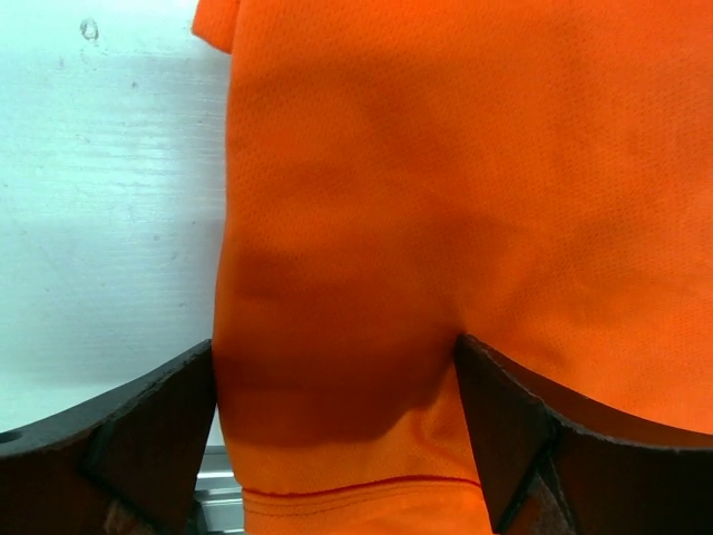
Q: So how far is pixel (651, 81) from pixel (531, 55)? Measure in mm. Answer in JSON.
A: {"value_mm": 32}
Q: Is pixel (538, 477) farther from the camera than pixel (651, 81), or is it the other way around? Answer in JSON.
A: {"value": "pixel (651, 81)"}
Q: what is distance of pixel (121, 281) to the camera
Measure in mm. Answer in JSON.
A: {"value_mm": 134}
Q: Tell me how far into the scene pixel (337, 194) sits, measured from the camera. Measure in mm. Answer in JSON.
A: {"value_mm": 112}
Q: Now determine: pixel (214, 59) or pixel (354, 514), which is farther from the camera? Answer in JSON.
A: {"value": "pixel (354, 514)"}
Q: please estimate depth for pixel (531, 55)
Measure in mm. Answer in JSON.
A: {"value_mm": 104}
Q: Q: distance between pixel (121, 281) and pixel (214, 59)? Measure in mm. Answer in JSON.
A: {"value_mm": 73}
